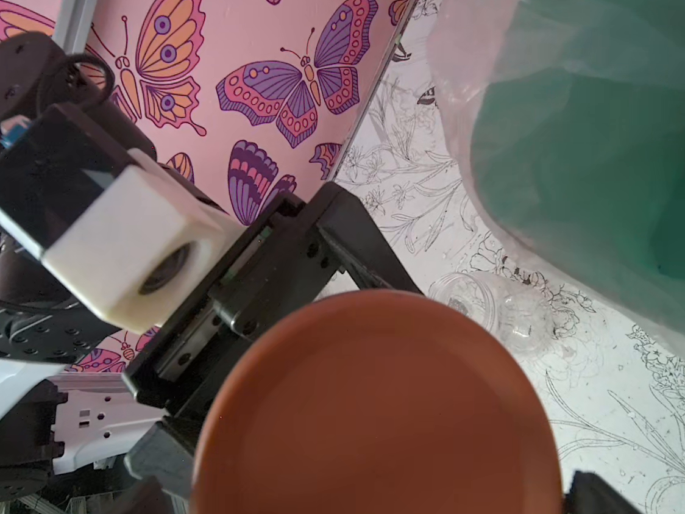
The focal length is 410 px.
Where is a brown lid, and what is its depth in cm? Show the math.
Location: (373, 464)
Endpoints: (195, 464), (559, 464)
Size in pixels = 559 − 195 = 364 px
Physical size ≈ 7.7 cm
Distance from the camera = focal length × physical size ÷ size in pixels = 410 × 7.7 ÷ 364 = 8.7 cm
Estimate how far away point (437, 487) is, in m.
0.09
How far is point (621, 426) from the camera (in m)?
0.36
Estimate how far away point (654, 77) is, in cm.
22.0
